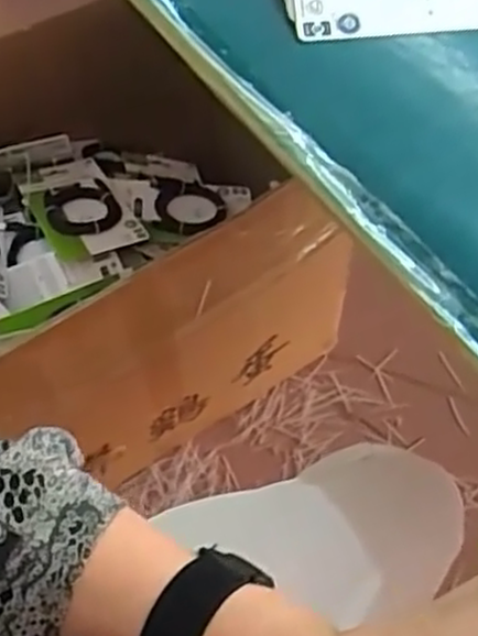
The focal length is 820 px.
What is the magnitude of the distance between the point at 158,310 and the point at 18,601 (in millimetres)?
521

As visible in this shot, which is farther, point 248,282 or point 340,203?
point 248,282

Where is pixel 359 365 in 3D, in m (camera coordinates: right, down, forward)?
(0.185, 0.074, 1.253)

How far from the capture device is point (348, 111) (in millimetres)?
493

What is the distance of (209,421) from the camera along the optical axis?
3.770ft

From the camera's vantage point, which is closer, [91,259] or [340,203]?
[340,203]

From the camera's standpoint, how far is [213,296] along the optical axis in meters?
0.86

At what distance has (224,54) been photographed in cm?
52.1

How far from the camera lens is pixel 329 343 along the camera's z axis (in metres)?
1.25

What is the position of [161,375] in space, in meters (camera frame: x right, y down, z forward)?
(-0.087, 0.065, 0.914)

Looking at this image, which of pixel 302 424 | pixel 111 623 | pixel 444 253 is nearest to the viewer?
pixel 111 623

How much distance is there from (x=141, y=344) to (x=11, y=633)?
0.54 meters

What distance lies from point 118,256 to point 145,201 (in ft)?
0.32

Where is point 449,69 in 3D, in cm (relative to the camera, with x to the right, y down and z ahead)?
(13.1, -15.4, 51.0)

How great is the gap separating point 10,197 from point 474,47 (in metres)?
0.60

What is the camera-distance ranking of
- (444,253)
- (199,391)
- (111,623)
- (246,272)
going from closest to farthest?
(111,623) < (444,253) < (246,272) < (199,391)

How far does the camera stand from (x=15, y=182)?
979mm

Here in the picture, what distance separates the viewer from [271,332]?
102.9cm

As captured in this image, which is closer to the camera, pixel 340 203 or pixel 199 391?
pixel 340 203

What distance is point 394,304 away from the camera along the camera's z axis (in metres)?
1.26

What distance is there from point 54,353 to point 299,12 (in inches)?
14.56

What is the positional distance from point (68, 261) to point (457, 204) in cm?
50.4

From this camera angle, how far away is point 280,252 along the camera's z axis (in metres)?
0.88
